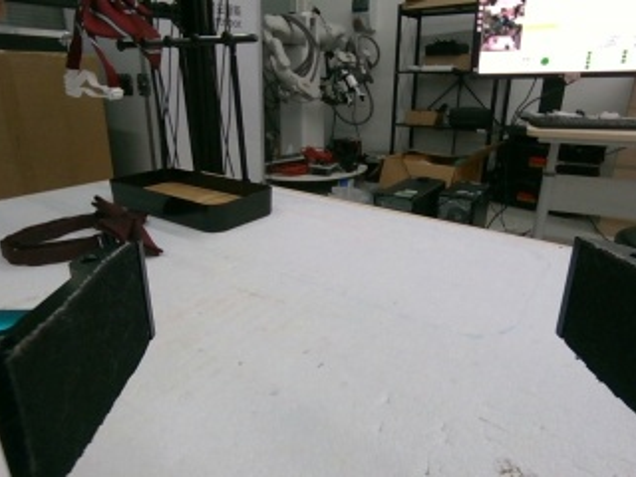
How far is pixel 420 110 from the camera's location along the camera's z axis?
3193 mm

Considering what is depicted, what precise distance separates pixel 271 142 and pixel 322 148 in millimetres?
400

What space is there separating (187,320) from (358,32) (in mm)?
3427

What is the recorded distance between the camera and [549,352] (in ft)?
0.831

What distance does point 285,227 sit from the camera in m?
0.456

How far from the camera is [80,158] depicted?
70.92 inches

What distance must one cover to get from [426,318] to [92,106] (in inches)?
75.74

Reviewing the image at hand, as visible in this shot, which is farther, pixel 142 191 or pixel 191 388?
pixel 142 191

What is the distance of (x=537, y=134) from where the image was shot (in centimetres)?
128.2

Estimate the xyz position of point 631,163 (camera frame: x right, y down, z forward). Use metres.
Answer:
(1.464, -0.349, 2.039)

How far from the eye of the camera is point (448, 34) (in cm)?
302.4

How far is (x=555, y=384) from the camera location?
227 millimetres

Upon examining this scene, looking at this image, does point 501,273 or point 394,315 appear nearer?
point 394,315

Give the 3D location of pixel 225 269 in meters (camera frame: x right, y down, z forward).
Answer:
(-0.077, 0.026, 0.356)

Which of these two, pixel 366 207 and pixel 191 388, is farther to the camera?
pixel 366 207

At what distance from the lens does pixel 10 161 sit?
5.231ft

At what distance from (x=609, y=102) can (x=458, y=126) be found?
0.839 meters
